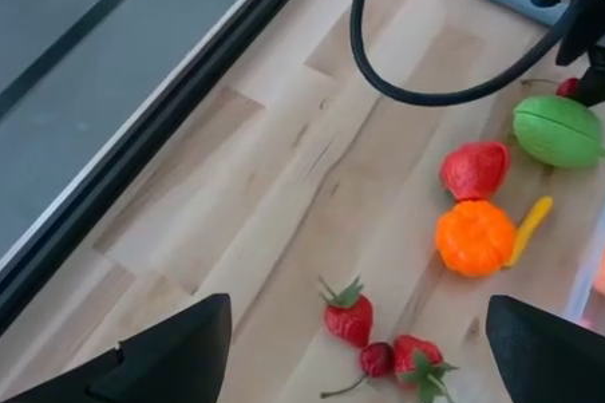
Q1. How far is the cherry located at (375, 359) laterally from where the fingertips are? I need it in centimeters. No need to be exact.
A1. right by 2 cm

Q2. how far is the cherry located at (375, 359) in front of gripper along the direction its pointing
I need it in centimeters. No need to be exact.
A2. 14 cm

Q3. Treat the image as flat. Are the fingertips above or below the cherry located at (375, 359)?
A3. above

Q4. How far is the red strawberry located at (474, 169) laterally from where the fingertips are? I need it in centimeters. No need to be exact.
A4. right by 9 cm

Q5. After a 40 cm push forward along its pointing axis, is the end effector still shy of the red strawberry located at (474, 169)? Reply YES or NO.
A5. NO

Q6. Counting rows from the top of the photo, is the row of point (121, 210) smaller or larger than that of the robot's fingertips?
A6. smaller

